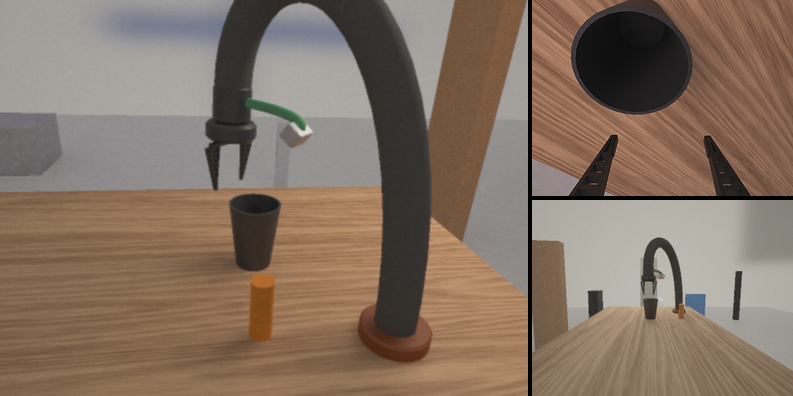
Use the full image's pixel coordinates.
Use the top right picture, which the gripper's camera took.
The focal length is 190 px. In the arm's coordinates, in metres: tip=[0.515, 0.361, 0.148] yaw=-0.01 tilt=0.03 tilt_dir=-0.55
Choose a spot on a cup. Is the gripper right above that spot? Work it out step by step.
Cup: at (632, 58)
Going straight down, the gripper lands at: (658, 55)
Error right in the picture ≈ -0.029 m
Error up in the picture ≈ 0.011 m
Picture right, in the arm's axes = (cos(yaw), sin(yaw)) = (cos(-0.01), sin(-0.01)) = (1.000, -0.010)
Picture up, in the arm's axes = (-sin(yaw), cos(yaw)) = (0.010, 1.000)
Move = error right × picture right + error up × picture up = -0.029 × (1.000, -0.010) + 0.011 × (0.010, 1.000) = (-0.029, 0.011) m
New position = tip + move = (0.515, 0.361) + (-0.029, 0.011) = (0.486, 0.372) m
Distance to move = √((-0.029)² + 0.011²) = 0.031 m
Lined up (within 0.02 m)? 0.031 ≥ 0.02, so no
